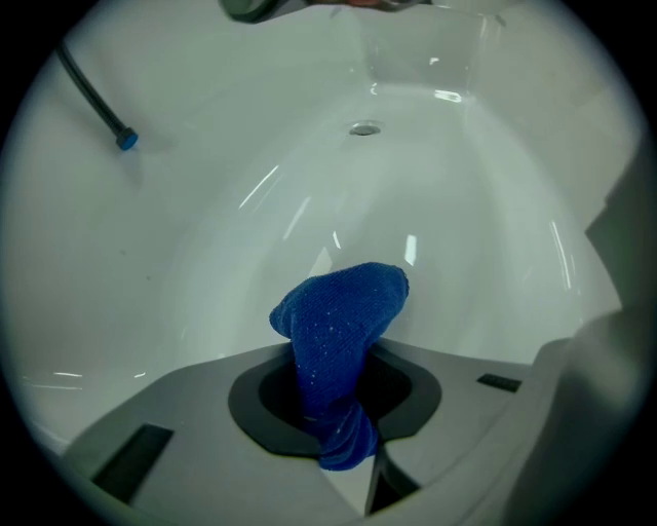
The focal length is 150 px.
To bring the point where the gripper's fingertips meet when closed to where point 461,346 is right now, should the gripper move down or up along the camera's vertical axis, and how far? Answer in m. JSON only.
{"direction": "down", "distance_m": 0.031}

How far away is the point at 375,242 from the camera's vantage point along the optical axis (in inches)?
6.64

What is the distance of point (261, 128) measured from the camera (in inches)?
7.55

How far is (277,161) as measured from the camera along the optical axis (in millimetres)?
232

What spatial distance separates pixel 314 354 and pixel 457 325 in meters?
0.146

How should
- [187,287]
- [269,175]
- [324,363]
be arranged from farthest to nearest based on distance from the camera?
[269,175]
[187,287]
[324,363]

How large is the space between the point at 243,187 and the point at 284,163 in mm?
85

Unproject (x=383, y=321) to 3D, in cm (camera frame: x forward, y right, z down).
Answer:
(8.1, 2.9, 3.3)

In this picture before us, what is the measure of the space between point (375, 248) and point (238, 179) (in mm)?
212

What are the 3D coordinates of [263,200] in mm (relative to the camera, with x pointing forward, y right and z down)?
(215, -102, -93)

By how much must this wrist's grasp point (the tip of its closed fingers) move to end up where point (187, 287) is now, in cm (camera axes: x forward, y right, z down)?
(4.3, -18.8, -2.2)

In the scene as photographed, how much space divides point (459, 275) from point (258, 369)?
192 mm

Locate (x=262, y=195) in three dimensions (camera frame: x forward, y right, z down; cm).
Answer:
(21.7, -10.5, -10.3)

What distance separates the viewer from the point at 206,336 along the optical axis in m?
0.159

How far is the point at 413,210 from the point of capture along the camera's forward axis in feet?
0.563

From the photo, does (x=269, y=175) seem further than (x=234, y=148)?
Yes

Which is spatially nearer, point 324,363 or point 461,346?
point 324,363

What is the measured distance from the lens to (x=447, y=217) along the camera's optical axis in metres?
0.160

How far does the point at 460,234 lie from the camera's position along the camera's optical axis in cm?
15.0

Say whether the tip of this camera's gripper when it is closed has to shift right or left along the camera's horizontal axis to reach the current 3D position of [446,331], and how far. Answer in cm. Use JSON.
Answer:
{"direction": "right", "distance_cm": 10.6}

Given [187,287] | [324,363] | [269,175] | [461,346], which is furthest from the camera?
[269,175]

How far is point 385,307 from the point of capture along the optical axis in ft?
0.265

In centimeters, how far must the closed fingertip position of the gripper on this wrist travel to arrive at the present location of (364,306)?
4.5

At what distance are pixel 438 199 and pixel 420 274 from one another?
0.353 feet

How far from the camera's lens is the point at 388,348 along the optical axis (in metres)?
0.077

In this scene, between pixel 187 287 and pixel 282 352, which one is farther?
pixel 187 287

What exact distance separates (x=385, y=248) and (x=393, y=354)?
0.116 m
